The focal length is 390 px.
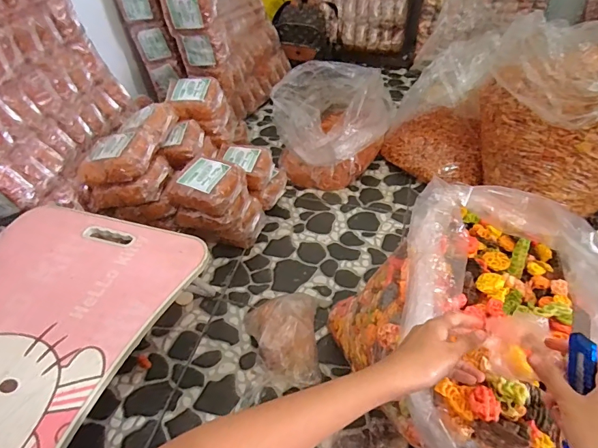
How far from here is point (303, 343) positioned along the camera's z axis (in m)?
0.713

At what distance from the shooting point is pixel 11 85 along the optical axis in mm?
805

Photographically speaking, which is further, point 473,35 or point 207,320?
point 473,35

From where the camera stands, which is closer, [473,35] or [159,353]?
[159,353]

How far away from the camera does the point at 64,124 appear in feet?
2.952

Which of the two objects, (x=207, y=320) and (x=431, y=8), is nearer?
(x=207, y=320)

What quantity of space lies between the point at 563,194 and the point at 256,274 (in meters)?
0.757

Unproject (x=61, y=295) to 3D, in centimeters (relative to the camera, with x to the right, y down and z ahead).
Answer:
(-37.1, 11.3, 63.3)

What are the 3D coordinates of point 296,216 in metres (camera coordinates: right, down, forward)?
(-0.004, -0.022, 1.100)

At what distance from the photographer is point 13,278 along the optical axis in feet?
2.139

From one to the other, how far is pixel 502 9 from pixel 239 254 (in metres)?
1.251

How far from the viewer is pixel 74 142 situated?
2.975ft

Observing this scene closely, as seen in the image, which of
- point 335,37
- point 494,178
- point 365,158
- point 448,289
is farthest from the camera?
point 335,37

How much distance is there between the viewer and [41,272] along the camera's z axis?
2.164 feet

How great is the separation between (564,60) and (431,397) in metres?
0.702

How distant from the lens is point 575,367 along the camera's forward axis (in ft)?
1.094

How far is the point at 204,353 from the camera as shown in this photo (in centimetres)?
81.9

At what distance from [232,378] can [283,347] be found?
0.505 ft

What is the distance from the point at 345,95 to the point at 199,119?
52.1cm

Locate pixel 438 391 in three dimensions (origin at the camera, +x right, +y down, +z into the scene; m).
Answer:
(0.147, 0.176, 0.406)

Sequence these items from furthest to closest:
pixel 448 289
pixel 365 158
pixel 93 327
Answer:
pixel 365 158 → pixel 93 327 → pixel 448 289

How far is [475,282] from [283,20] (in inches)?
51.39

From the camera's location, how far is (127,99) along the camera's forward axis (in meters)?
1.066
